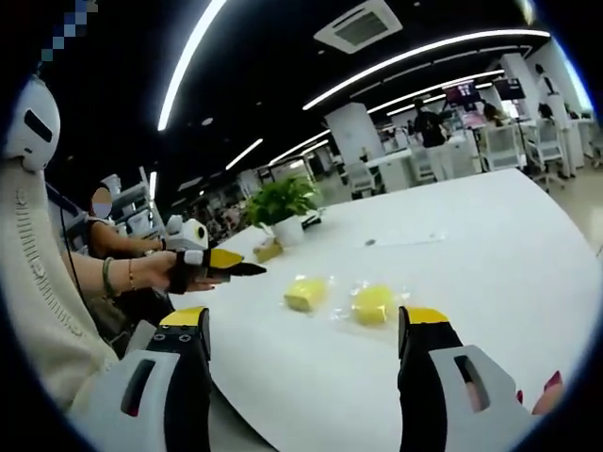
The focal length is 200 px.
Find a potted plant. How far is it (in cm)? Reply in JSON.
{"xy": [284, 200], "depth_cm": 91.5}
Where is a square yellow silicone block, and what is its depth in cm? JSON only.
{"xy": [306, 294], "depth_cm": 44.6}
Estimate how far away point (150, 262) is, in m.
0.276
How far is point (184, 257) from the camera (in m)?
0.289
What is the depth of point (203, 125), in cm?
334.0
